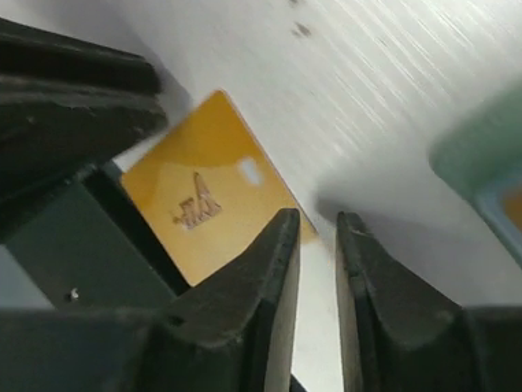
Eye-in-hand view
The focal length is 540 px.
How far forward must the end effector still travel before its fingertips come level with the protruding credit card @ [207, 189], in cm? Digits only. 3.0
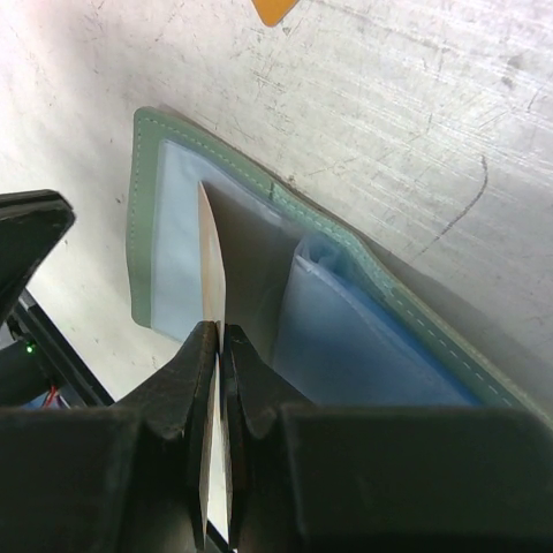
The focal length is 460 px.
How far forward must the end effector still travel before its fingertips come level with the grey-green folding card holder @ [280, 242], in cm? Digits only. 1.1
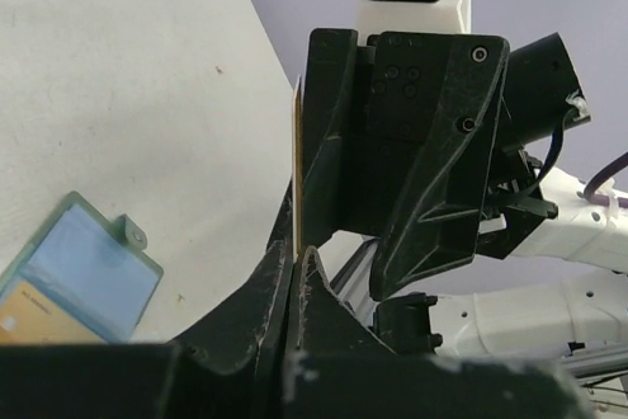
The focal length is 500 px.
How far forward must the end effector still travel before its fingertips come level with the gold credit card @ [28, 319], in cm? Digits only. 5.9
